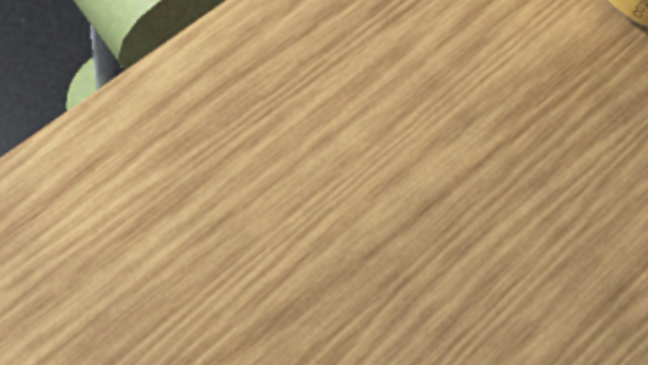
Range to the surface at column 234, row 96?
[A] 25.9 cm
[B] 39.7 cm
Answer: [B]
Pick the nearer of the surface at column 89, row 64 and the surface at column 592, row 227.
[A] the surface at column 89, row 64
[B] the surface at column 592, row 227
Answer: [B]
Camera-to-surface at column 140, row 227 range?
[A] 20.7 cm
[B] 37.3 cm
Answer: [B]
Depth to the surface at column 339, row 78, please.
[A] 60.2 cm
[B] 27.1 cm
[C] 40.4 cm
Answer: [C]
quick q: the surface at column 154, row 360 under 70 cm from the cam?
[A] Yes
[B] No
Answer: [A]
